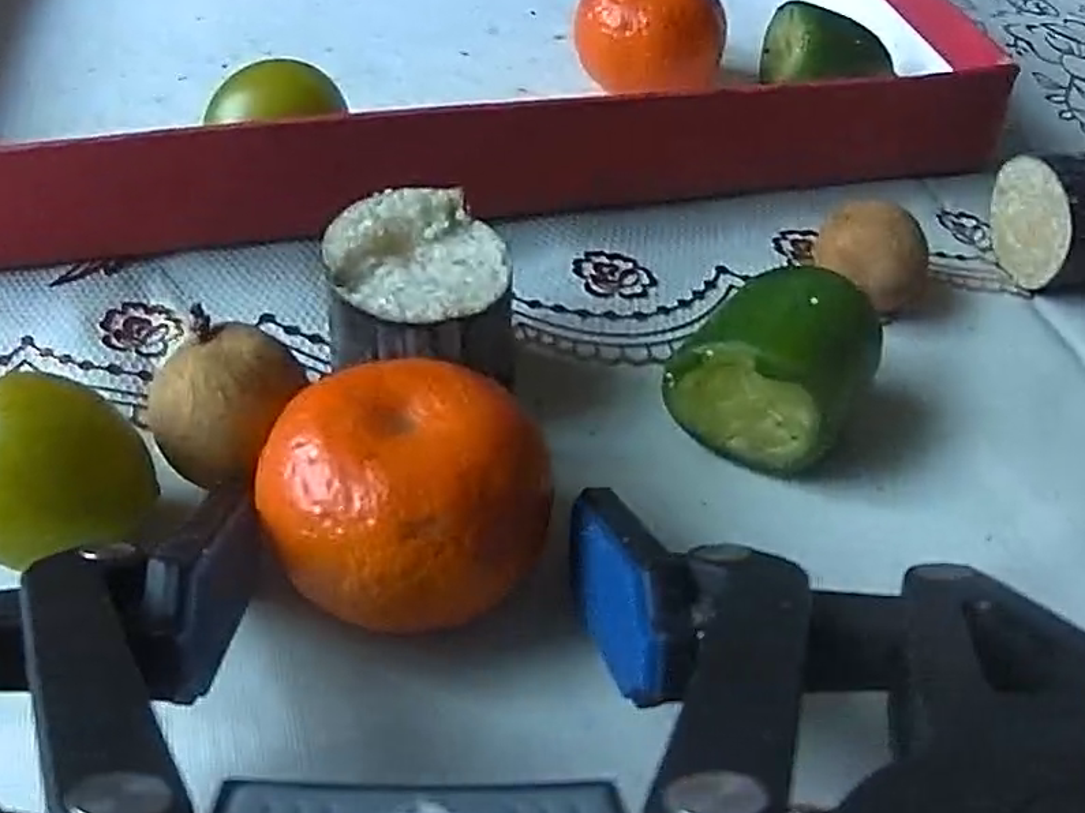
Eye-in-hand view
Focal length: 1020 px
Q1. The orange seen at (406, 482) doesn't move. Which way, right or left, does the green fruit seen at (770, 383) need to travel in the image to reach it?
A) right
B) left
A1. B

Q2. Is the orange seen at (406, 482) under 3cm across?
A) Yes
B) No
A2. B

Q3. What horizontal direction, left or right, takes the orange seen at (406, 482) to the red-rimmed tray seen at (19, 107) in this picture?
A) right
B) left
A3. B

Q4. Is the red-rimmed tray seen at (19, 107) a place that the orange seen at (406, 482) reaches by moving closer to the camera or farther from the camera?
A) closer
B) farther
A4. B

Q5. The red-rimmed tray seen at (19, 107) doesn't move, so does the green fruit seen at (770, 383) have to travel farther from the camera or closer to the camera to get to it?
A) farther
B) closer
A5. A

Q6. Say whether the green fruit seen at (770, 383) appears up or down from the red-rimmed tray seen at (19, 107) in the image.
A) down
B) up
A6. A

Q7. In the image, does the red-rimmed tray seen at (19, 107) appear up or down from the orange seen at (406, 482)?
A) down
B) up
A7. B

